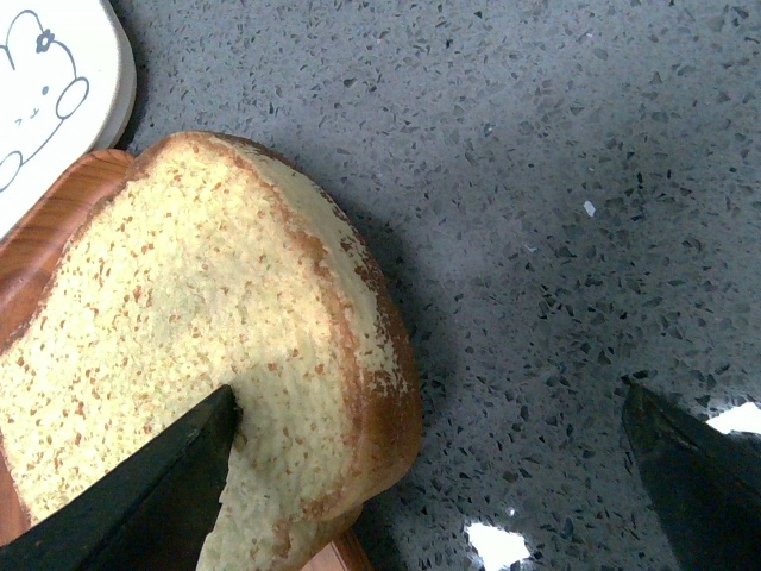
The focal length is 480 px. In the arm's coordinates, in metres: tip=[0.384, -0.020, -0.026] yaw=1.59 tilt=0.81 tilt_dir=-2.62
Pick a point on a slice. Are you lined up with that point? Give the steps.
Slice: pixel (178, 309)
Where the gripper would land if lowered vertically: (418, 397)
Error right in the image ≈ -0.053 m
Error up in the image ≈ 0.018 m
Image right, in the arm's axes = (cos(yaw), sin(yaw)) = (cos(1.59), sin(1.59)) = (-0.019, 1.000)
Image up, in the arm's axes = (-sin(yaw), cos(yaw)) = (-1.000, -0.019)
Move = error right · image right + error up · image up = -0.053 · (-0.019, 1.000) + 0.018 · (-1.000, -0.019) = (-0.017, -0.053) m
Goal = tip + move = (0.384, -0.020) + (-0.017, -0.053) = (0.367, -0.073) m
Distance to move = √((-0.017)² + (-0.053)²) = 0.056 m
Lined up (within 0.02 m)? 0.056 ≥ 0.02, so no
